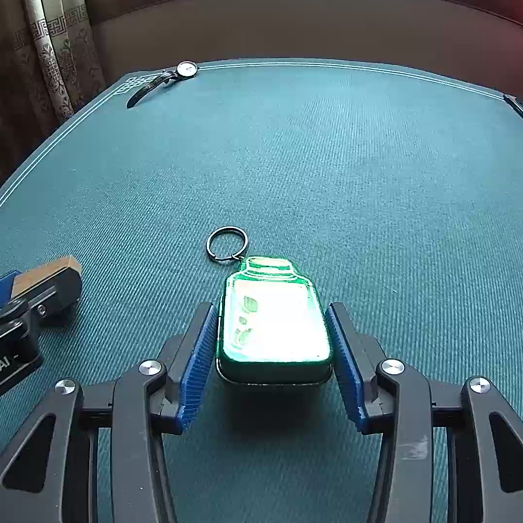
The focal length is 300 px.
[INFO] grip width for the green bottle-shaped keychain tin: 0.039 meters
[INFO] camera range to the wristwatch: 0.375 meters
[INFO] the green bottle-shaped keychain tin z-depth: 0.107 meters
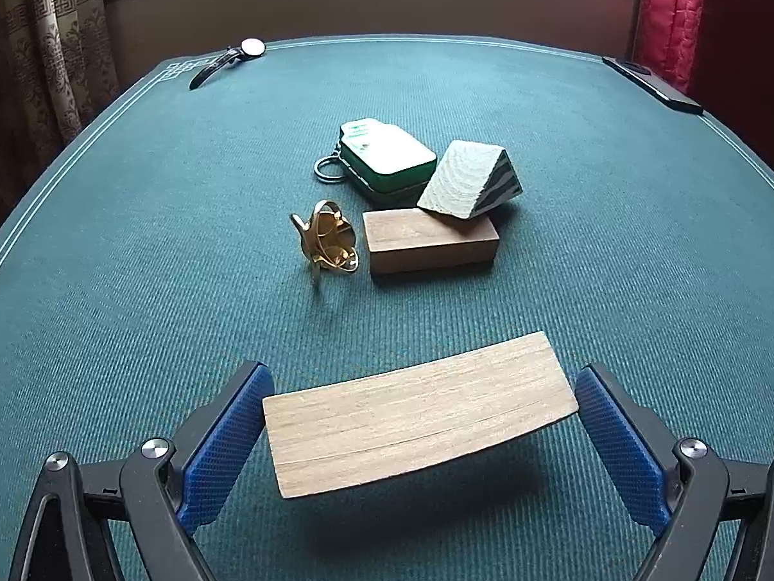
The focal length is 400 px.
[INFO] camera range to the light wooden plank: 0.099 meters
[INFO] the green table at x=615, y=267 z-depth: 0.189 meters
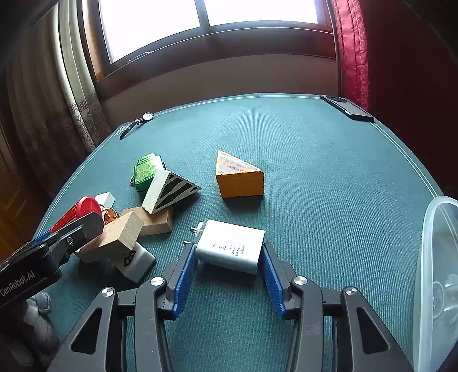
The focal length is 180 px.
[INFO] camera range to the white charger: 0.110 meters
